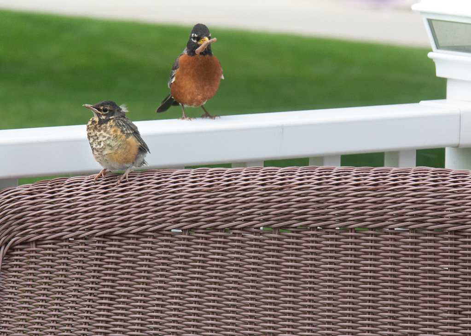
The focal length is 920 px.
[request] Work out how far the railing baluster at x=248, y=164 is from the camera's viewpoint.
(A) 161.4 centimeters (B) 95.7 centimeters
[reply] A
